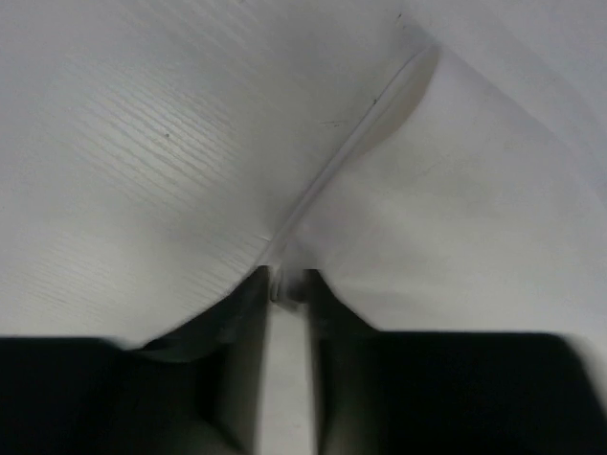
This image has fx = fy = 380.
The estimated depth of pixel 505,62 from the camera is 123 millimetres.
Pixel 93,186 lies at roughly 143 millimetres from the camera.
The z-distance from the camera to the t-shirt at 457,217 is 155 millimetres.
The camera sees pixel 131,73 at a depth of 122 millimetres.
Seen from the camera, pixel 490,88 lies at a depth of 128 millimetres.
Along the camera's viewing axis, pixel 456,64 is 123 millimetres out.
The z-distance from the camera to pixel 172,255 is 162 millimetres.
